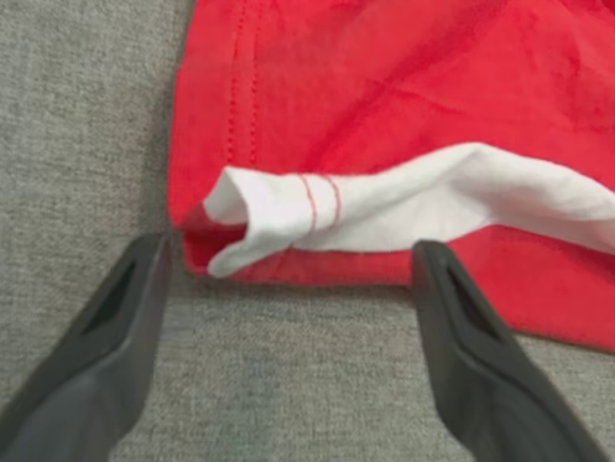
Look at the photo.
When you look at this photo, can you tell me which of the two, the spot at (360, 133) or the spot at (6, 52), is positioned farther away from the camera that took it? The spot at (360, 133).
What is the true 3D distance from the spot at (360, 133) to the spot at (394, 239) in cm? 3.5 cm.
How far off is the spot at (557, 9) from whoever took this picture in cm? 24.3 cm.
